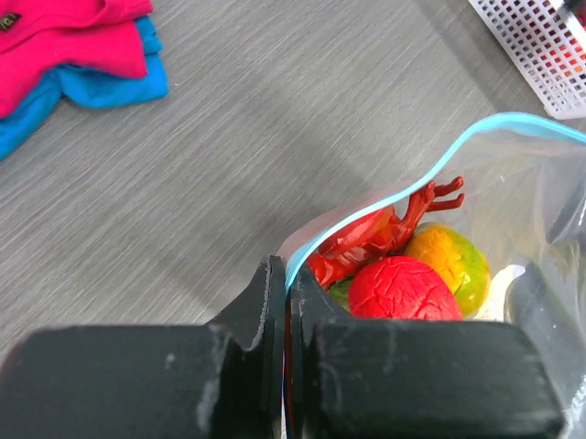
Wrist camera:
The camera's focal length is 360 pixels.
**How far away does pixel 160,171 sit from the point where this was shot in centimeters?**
34

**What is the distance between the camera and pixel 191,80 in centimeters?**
36

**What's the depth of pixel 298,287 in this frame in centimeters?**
11

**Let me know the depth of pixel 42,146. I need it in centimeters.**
32

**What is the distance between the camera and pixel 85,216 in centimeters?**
32

